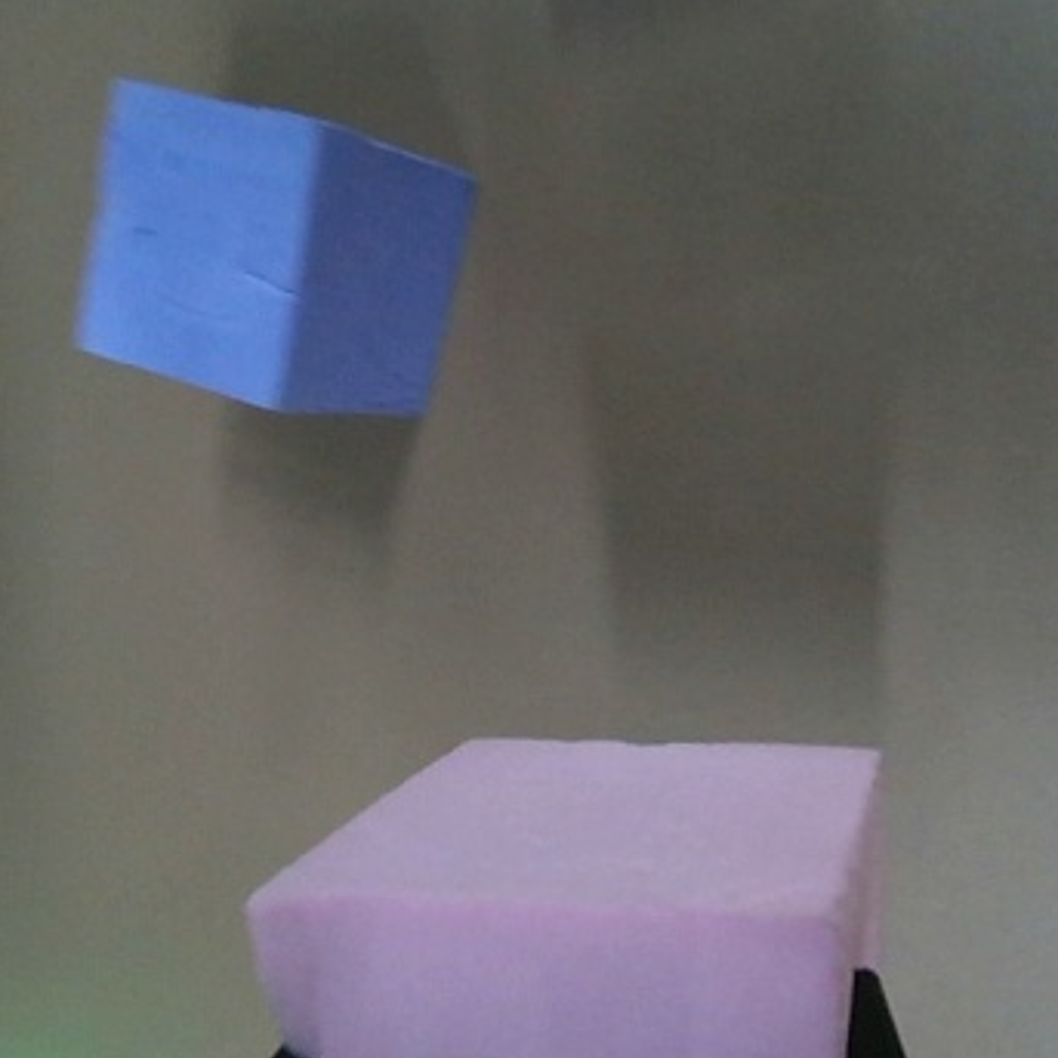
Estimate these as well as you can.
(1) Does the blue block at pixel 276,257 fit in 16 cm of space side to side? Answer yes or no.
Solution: Yes.
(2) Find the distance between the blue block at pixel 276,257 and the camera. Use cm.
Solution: ~25.0 cm.
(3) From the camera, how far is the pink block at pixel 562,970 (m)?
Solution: ~0.113 m.
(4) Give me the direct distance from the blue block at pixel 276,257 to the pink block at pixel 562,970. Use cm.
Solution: ~18.8 cm.
